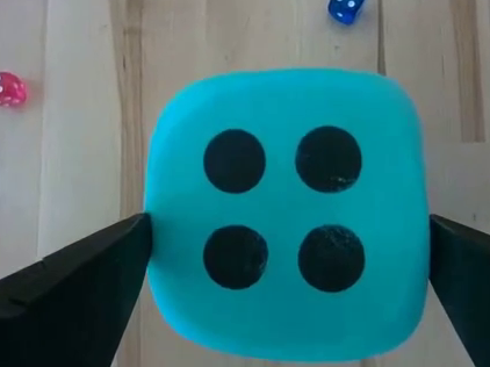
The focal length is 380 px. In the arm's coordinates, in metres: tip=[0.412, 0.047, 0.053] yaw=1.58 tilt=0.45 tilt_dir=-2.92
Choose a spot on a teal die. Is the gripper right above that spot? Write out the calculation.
Teal die: at (287, 204)
Where the gripper would land: (287, 228)
Error right in the image ~ 0.000 m
Error up in the image ~ 0.007 m
Image right, in the arm's axes = (cos(yaw), sin(yaw)) = (cos(1.58), sin(1.58)) = (-0.009, 1.000)
Image up, in the arm's axes = (-sin(yaw), cos(yaw)) = (-1.000, -0.009)
Move = error right * image right + error up * image up = 0.000 * (-0.009, 1.000) + 0.007 * (-1.000, -0.009) = (-0.007, 0.000) m
New position = tip + move = (0.412, 0.047) + (-0.007, 0.000) = (0.405, 0.047) m
Distance to move = sqrt((-0.007)**2 + 0.000**2) = 0.007 m
Lined up (within 0.02 m)? 0.007 < 0.02, so yes
